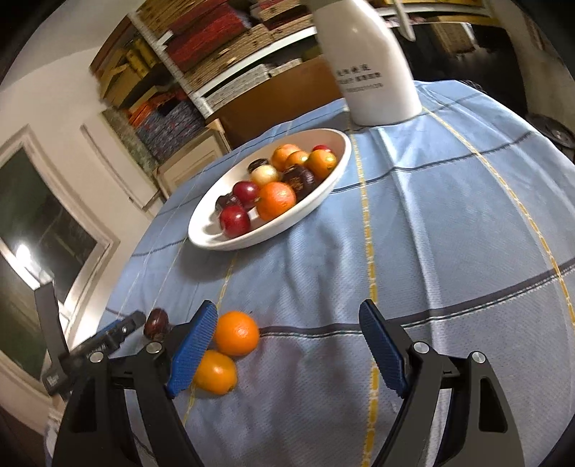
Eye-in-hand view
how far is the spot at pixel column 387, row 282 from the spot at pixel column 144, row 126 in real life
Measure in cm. 177 centimeters
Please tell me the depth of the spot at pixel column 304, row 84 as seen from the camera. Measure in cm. 90 centimeters
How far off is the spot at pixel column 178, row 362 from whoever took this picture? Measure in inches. 3 inches
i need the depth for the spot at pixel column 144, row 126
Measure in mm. 1188 millimeters
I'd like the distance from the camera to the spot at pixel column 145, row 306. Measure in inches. 12 inches
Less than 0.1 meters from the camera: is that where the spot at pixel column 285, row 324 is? no
